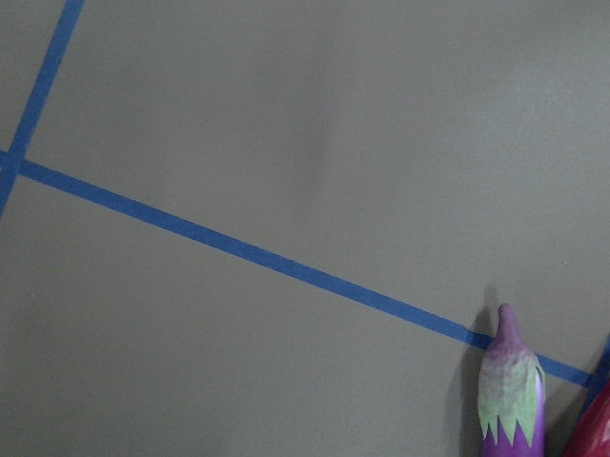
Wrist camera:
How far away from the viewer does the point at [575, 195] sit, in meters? 0.288m.
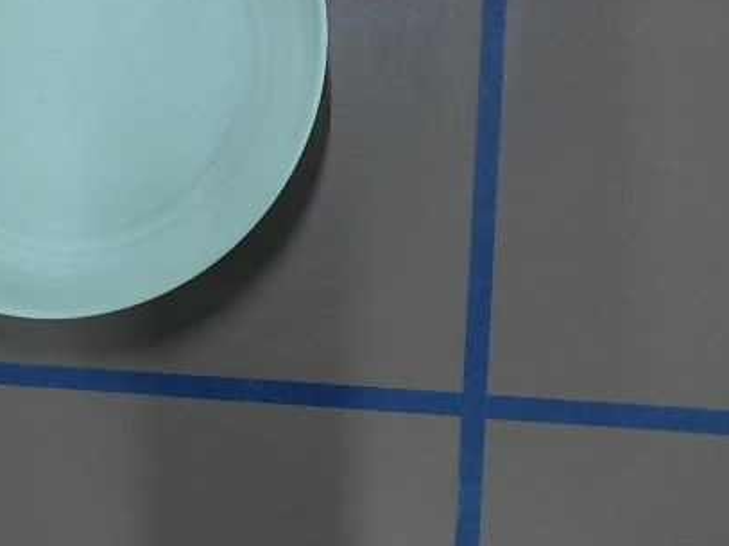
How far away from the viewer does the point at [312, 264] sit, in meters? 0.359m.
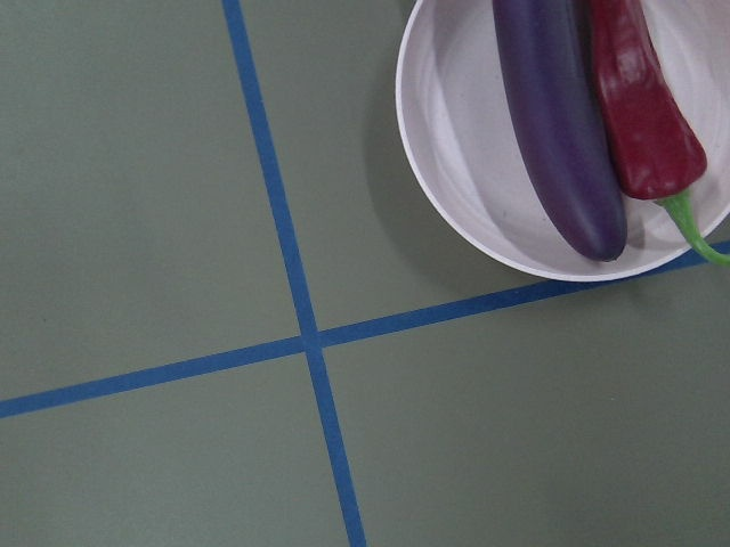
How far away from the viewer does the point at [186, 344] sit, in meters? 0.318m.
